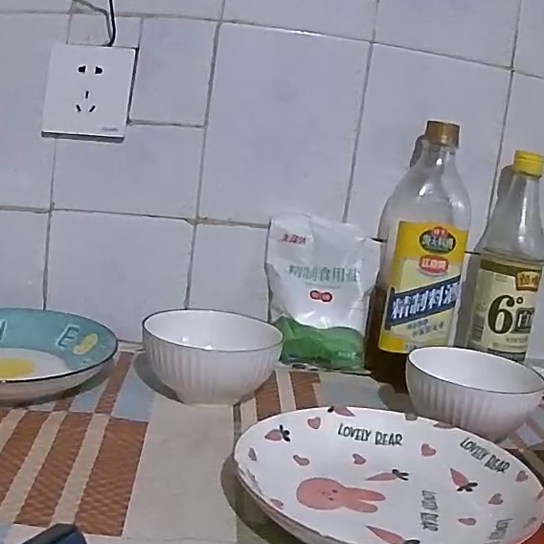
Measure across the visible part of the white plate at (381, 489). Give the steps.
Actual span ≈ 19.2 cm
Opposite edges: (235, 464), (542, 517)
Span in pixels = √((542 - 235)² + (517 - 464)²) = 312 px
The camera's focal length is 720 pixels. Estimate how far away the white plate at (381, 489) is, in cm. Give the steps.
Distance from the camera = focal length · actual span / span in pixels = 720 · 19.2 / 312 = 44.3 cm
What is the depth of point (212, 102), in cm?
66.2
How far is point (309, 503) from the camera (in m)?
0.445
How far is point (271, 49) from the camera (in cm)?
65.0
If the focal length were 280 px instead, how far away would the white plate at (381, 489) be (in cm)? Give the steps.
Distance from the camera = focal length · actual span / span in pixels = 280 · 19.2 / 312 = 17.2 cm
